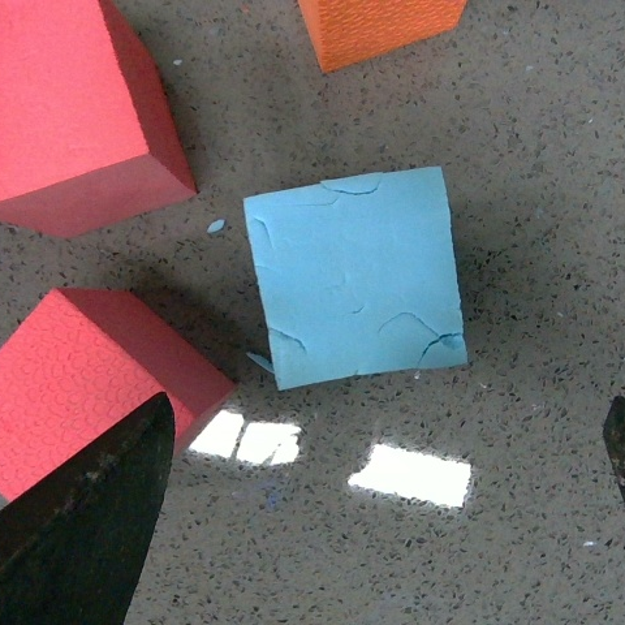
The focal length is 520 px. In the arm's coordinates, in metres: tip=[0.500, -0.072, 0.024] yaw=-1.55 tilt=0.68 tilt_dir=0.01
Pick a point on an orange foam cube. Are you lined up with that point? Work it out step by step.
Orange foam cube: pixel (376, 26)
Where the gripper would land, going straight down: (354, 408)
Gap right in the image ≈ 0.004 m
Gap up in the image ≈ 0.140 m
Image right, in the arm's axes = (cos(yaw), sin(yaw)) = (cos(-1.55), sin(-1.55)) = (0.021, -1.000)
Image up, in the arm's axes = (-sin(yaw), cos(yaw)) = (1.000, 0.021)
Move = gap right * image right + gap up * image up = 0.004 * (0.021, -1.000) + 0.140 * (1.000, 0.021) = (0.140, -0.001) m
Target = tip + move = (0.500, -0.072) + (0.140, -0.001) = (0.640, -0.073) m
Distance to move = sqrt(0.140^2 + (-0.001)^2) = 0.140 m
Lined up (within 0.02 m)? 0.140 >= 0.02, so no
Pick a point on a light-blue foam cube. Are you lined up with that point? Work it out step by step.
Light-blue foam cube: pixel (357, 276)
Where the gripper would land, going straight down: (354, 408)
Gap right in the image ≈ -0.003 m
Gap up in the image ≈ 0.039 m
Image right, in the arm's axes = (cos(yaw), sin(yaw)) = (cos(-1.55), sin(-1.55)) = (0.021, -1.000)
Image up, in the arm's axes = (-sin(yaw), cos(yaw)) = (1.000, 0.021)
Move = gap right * image right + gap up * image up = -0.003 * (0.021, -1.000) + 0.039 * (1.000, 0.021) = (0.039, 0.004) m
Target = tip + move = (0.500, -0.072) + (0.039, 0.004) = (0.539, -0.068) m
Distance to move = sqrt(0.039^2 + 0.004^2) = 0.039 m
Lined up (within 0.02 m)? 0.039 >= 0.02, so no
